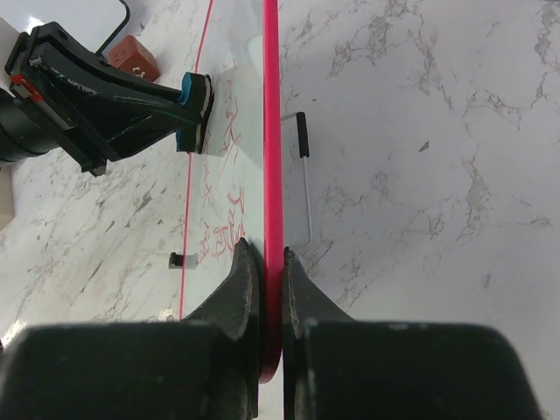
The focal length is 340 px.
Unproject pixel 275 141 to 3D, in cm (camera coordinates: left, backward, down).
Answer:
(0.1, -12.5, -2.5)

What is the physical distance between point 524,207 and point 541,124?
0.075 m

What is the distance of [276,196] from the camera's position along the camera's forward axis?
121 millimetres

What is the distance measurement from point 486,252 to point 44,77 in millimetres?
345

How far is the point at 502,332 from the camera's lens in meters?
0.246

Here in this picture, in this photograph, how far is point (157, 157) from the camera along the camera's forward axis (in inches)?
19.31

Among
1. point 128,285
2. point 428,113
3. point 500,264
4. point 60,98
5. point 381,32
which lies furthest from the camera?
point 128,285

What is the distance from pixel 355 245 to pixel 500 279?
0.116m

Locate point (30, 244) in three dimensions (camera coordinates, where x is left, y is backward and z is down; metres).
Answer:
(0.415, -0.566, 0.056)

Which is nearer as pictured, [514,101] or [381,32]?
[514,101]

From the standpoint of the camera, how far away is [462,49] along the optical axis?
1.101ft

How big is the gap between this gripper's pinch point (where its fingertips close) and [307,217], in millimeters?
203

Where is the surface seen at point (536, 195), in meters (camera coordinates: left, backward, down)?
(-0.202, -0.265, -0.012)

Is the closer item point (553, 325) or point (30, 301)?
point (553, 325)

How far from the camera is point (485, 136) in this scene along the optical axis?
0.298 metres

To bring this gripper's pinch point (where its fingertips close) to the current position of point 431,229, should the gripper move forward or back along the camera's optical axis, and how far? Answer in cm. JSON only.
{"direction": "forward", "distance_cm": 14.2}

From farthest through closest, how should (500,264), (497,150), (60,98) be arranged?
1. (497,150)
2. (500,264)
3. (60,98)

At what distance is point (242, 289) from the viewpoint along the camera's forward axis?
99 millimetres

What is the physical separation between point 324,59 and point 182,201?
24.9 centimetres

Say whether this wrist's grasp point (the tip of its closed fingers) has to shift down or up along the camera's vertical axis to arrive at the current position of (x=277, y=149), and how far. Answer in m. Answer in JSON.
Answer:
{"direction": "up", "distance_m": 0.043}

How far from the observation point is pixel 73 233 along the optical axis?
1.709 ft

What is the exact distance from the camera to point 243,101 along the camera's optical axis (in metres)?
0.171

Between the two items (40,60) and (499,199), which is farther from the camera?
(499,199)

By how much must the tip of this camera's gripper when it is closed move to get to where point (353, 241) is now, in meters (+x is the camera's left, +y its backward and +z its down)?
(-0.072, -0.170, 0.007)

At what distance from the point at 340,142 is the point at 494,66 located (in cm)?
15.6

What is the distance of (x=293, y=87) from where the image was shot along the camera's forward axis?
41.9 centimetres

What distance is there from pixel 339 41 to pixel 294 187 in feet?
0.635
